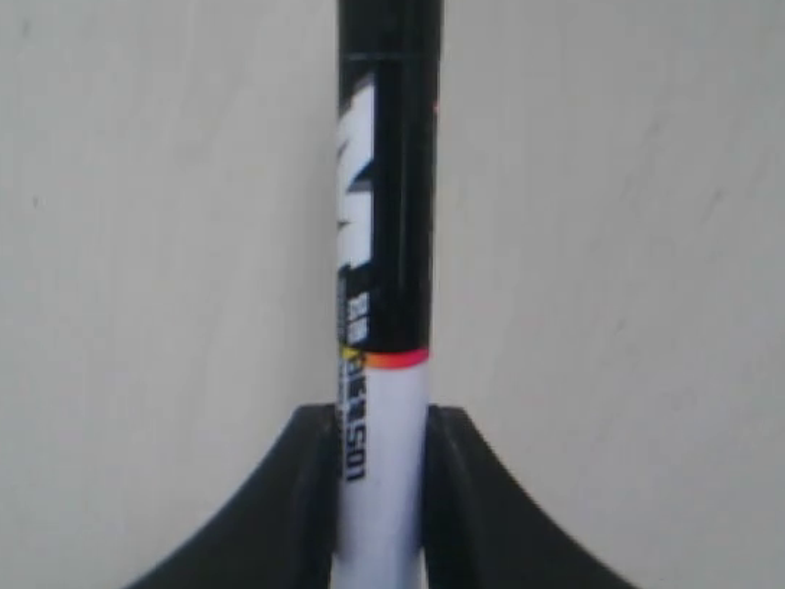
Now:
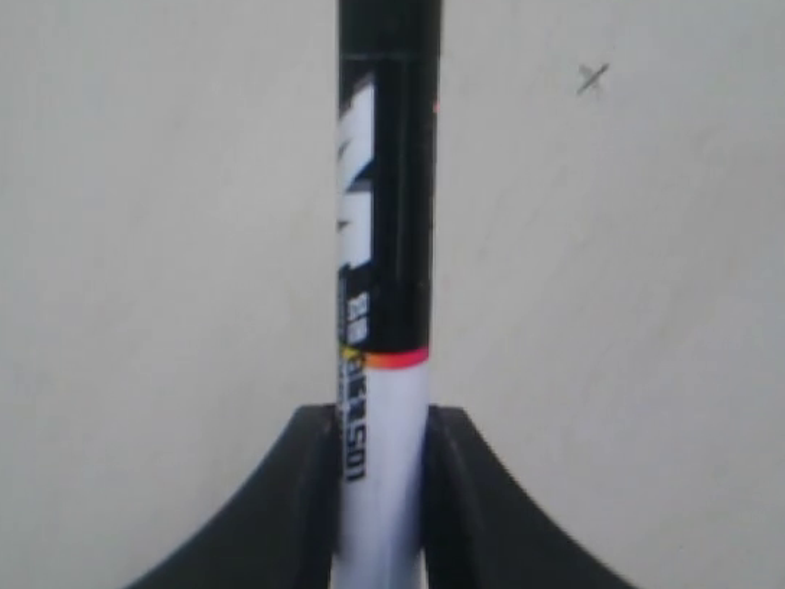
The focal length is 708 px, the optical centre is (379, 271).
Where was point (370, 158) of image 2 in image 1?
moved
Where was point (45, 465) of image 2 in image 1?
[205, 198]
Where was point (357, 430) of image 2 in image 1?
moved
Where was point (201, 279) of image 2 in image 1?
out of view
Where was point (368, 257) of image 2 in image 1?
moved
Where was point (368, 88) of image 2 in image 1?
moved
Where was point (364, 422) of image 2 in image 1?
moved
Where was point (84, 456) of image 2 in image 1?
[282, 139]
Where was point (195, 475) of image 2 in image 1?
[543, 59]
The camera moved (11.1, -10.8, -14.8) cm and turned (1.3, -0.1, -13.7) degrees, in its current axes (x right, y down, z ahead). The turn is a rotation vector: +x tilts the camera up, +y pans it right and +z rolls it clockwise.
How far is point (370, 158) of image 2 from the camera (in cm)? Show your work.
Match in image 1: it moved, so can't triangulate
Depth: about 9.3 cm
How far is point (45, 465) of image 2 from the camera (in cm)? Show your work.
Match in image 1: (205, 198)
Lens distortion: small
Corrected for the turn = (205, 198) rotated by (-1.3, 0.1, 13.7) degrees = (227, 175)
Shift in y = 175 - 465 = -290 px
Pixels from centre = 175 - 271 = -96 px
Depth = (focal length * move down - pixels from centre * move ahead) / shift = (708 * (-10.8) - (-96) * (-14.8)) / (-290) = (-7646.4 - 1420.8) / (-290) = -9067.2 / (-290) = 31.3 cm
